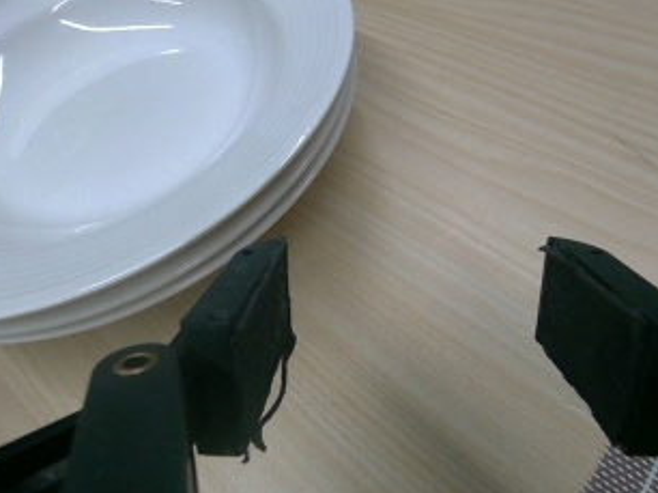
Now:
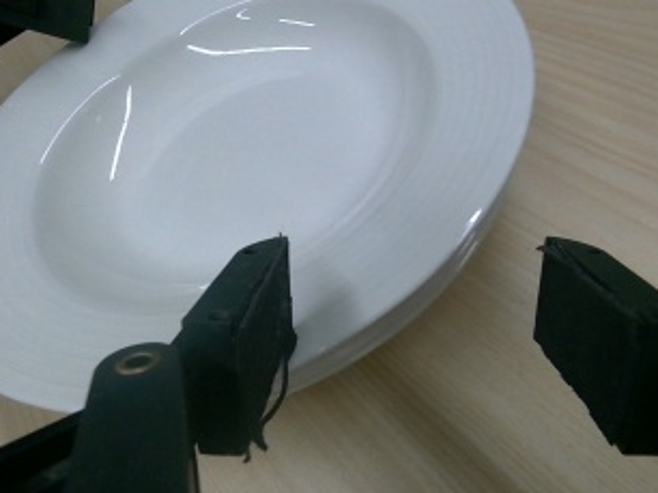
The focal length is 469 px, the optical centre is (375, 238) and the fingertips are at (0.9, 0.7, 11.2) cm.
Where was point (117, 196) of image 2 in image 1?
out of view
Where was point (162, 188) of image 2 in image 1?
[43, 154]
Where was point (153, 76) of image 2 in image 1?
[27, 47]
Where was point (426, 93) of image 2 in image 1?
[280, 61]
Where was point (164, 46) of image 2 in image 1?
[37, 19]
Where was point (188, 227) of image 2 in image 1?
[67, 188]
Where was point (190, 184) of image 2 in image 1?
[70, 150]
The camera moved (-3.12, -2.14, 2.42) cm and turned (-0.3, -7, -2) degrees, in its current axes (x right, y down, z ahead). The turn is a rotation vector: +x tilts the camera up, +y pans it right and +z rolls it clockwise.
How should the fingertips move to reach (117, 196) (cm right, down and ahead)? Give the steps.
In image 1: out of view, so can't triangulate
Estimated depth: about 20.0 cm
Right of the camera = (x - centre x) * depth / focal length = (117 - 375) * 20.0 / 469 = -11.0 cm
Down from the camera = (y - centre y) * depth / focal length = (196 - 238) * 20.0 / 469 = -1.8 cm
From the fingertips = (right, down, depth) - fingertips = (-11.0, -1.8, 20.0) - (0.9, 0.7, 11.2) = (-11.9, -2.5, 8.8) cm
Between the fingers? no
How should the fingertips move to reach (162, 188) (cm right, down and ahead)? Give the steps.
In image 1: (43, 154)
Lens distortion: small
Without the rotation = (43, 154) rotated by (0.3, 7, 2) degrees = (125, 148)
Parallax in y = 148 - 188 = -40 px
Pixels from centre = 148 - 238 = -90 px
Depth = (focal length * move down - pixels from centre * move ahead) / parallax = (469 * (-2.14) - (-90) * 2.42) / (-40) = (-1003.66 - (-217.8)) / (-40) = -785.86 / (-40) = 19.6 cm
Right of the camera = (x - centre x) * depth / focal length = (162 - 375) * 19.6 / 469 = -8.9 cm
Down from the camera = (y - centre y) * depth / focal length = (188 - 238) * 19.6 / 469 = -2.1 cm
From the fingertips = (right, down, depth) - fingertips = (-8.9, -2.1, 19.6) - (0.9, 0.7, 11.2) = (-9.8, -2.8, 8.4) cm
Between the fingers? no
